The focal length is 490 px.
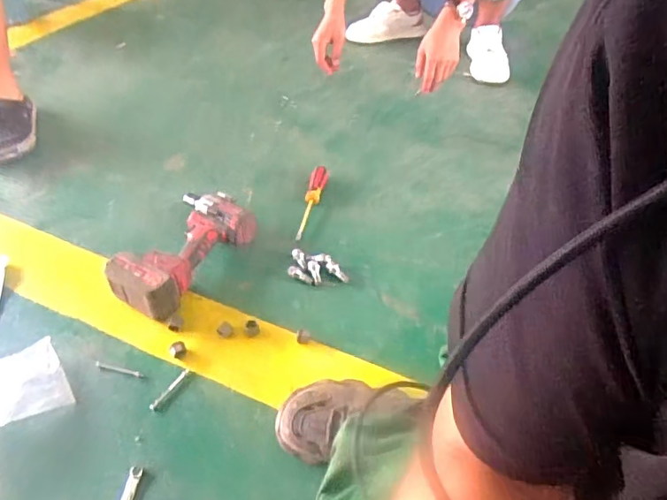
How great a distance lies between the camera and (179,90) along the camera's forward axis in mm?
1510

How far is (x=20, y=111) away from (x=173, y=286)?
670 mm

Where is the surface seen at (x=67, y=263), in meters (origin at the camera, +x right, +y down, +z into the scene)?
(-0.465, 0.024, 0.861)

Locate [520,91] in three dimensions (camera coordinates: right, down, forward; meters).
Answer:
(0.510, -0.433, 1.342)

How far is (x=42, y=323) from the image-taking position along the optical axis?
78.3 cm

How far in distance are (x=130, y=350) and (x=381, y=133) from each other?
71.6 cm

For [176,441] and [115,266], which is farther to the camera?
[115,266]

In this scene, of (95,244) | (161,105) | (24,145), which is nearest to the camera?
(95,244)

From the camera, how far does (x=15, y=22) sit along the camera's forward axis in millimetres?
1637

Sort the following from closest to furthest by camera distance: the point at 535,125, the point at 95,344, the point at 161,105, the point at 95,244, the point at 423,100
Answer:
the point at 535,125 < the point at 95,344 < the point at 95,244 < the point at 423,100 < the point at 161,105

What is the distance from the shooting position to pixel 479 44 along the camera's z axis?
1.410 meters

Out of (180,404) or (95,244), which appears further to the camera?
(95,244)

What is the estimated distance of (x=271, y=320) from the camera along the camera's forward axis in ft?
2.597

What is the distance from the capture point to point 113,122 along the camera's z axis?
144.2 cm

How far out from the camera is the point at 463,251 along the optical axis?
891 mm

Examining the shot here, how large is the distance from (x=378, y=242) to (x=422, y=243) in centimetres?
8.3

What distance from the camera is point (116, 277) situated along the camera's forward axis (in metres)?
0.768

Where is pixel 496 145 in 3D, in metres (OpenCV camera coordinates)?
(0.390, -0.250, 1.175)

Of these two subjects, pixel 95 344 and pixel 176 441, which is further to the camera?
pixel 95 344

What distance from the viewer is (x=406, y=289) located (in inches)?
33.32

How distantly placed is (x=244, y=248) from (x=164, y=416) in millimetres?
330

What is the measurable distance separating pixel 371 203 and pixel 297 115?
302 millimetres

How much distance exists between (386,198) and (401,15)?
78.4 cm
